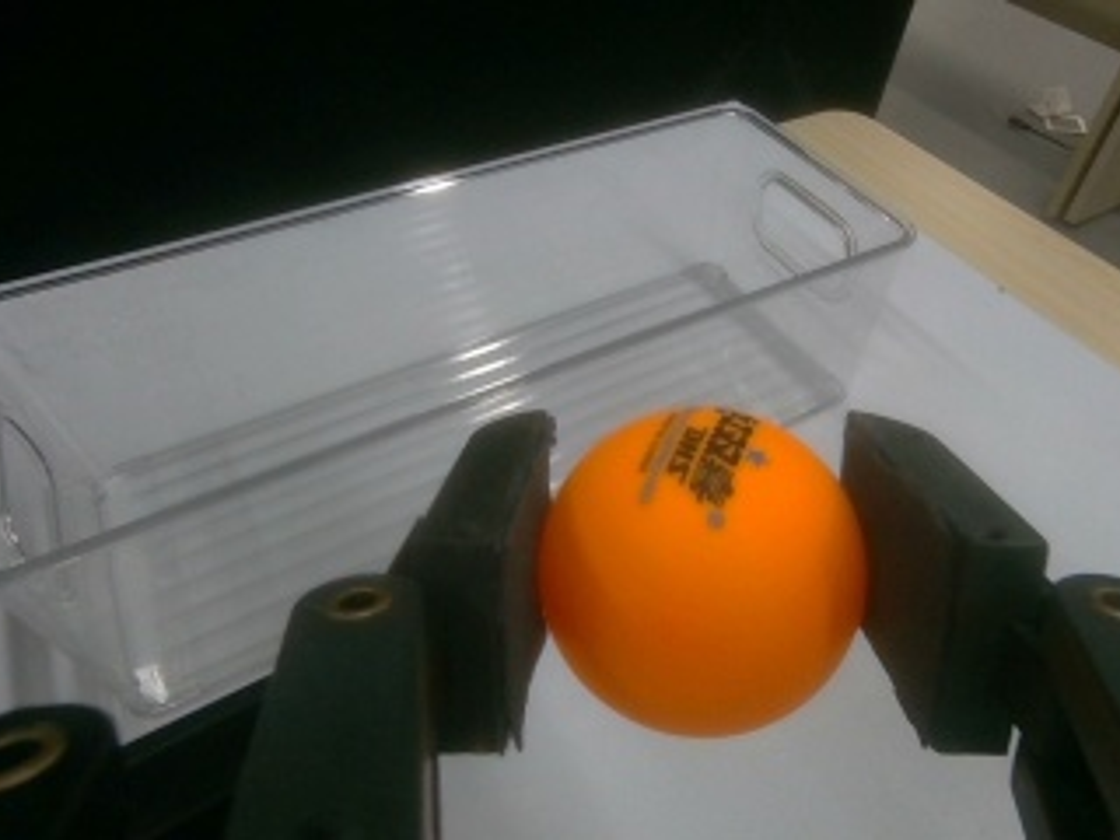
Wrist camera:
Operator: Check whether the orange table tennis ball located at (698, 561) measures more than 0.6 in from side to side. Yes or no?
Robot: yes
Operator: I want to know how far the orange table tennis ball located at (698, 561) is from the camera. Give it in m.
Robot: It's 0.069 m away.
